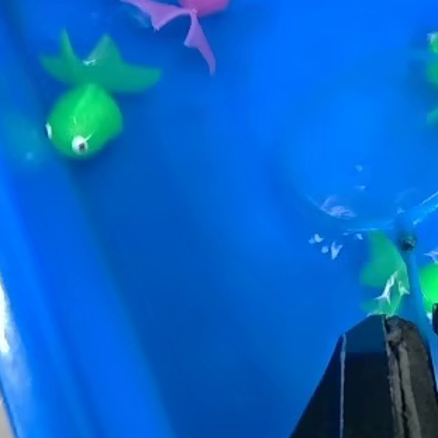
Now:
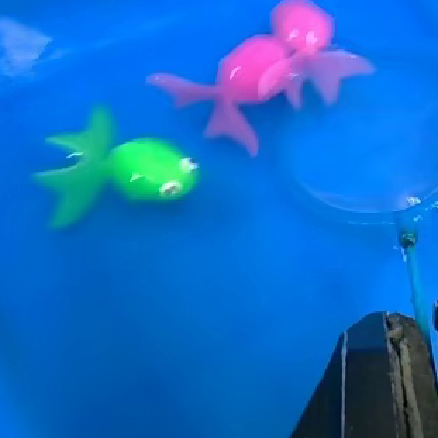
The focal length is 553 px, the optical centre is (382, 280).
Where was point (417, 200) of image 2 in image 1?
moved
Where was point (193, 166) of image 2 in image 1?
moved
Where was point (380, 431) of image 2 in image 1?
on the gripper
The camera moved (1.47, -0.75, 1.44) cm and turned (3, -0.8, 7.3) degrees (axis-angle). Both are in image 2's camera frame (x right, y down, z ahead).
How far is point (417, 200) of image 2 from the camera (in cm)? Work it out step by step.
Same point in image 1: it moved, so can't triangulate
Depth by eye ≈ 15.4 cm
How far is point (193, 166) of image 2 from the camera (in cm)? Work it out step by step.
Same point in image 1: it moved, so can't triangulate
Depth by eye ≈ 14.6 cm
